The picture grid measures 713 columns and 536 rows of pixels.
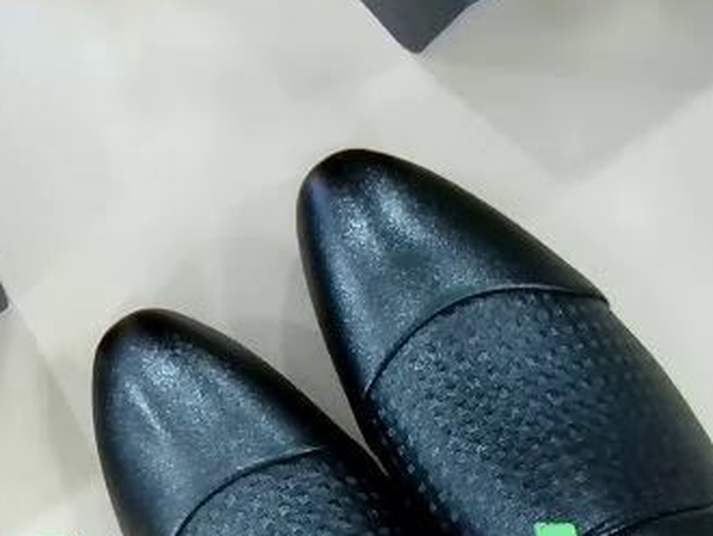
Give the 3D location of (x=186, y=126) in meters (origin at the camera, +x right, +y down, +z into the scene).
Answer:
(-0.060, -0.051, 0.274)

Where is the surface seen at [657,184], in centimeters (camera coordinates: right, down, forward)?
(10.6, -3.0, 26.2)

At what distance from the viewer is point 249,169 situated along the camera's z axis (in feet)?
0.883

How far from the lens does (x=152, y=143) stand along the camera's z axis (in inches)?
10.75

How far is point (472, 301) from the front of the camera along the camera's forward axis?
212 mm

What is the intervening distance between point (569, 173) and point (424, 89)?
0.058 m

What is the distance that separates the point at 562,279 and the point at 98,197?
0.162 meters

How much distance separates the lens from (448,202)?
227 mm

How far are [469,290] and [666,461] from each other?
0.070 meters

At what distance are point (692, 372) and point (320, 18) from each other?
7.16 inches

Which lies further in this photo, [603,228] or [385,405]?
[603,228]

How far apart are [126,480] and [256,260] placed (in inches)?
3.38

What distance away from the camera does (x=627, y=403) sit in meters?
0.197

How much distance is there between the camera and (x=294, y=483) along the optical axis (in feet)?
0.659

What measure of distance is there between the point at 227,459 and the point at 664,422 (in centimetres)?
11.8

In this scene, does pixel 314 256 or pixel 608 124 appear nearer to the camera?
pixel 314 256

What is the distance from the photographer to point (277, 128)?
272 millimetres

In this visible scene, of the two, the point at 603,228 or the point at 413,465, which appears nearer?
the point at 413,465

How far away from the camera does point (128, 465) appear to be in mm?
216

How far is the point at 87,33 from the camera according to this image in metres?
0.284

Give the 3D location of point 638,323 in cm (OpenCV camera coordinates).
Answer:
(9.5, 1.7, 25.3)

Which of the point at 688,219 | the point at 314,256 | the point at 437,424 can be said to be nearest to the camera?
the point at 437,424

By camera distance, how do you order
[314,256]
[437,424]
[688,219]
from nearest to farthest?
[437,424] → [314,256] → [688,219]
